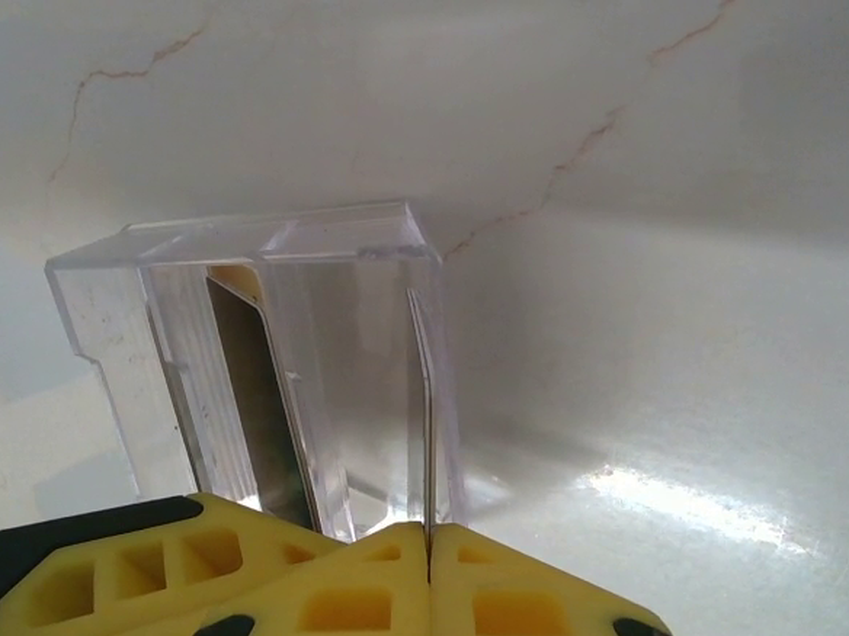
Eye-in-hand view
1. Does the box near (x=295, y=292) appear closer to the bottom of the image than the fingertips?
No
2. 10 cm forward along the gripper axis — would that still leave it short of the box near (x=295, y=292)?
No
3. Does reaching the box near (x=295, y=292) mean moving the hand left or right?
Left
